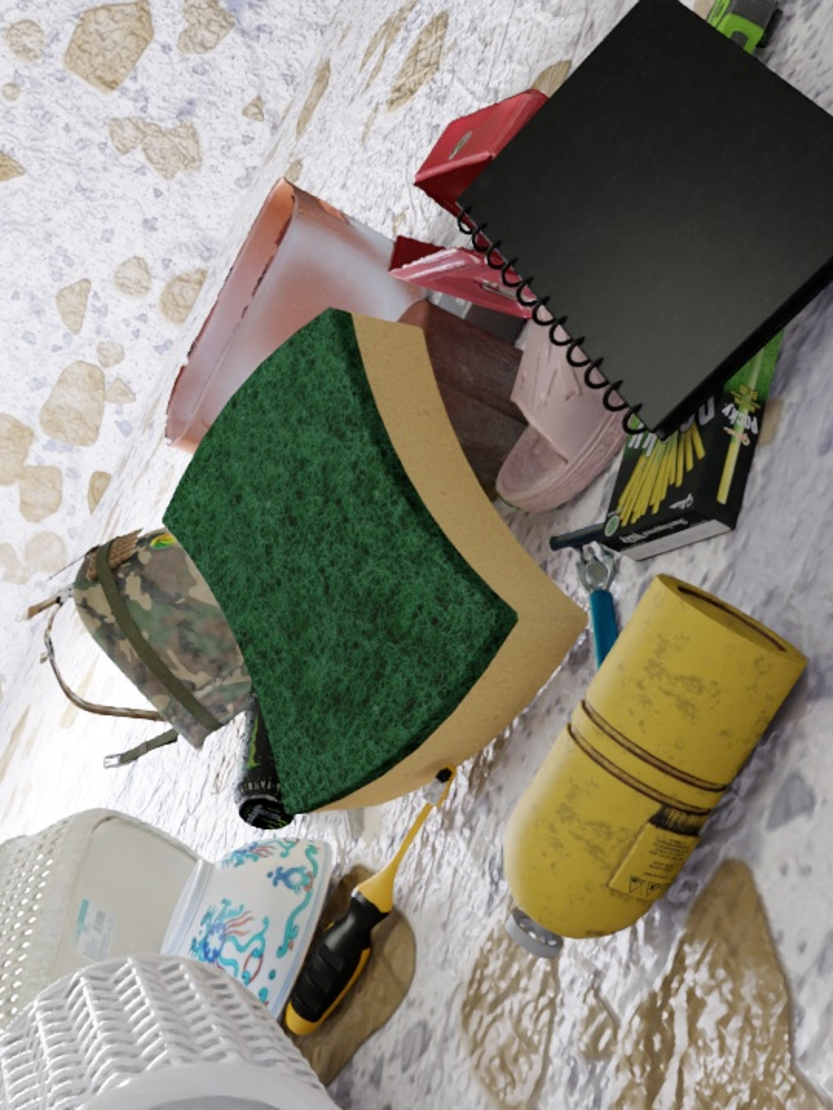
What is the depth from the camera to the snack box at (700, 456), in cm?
71.5
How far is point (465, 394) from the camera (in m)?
0.899
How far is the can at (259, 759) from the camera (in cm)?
106.6
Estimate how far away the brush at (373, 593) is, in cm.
82.7
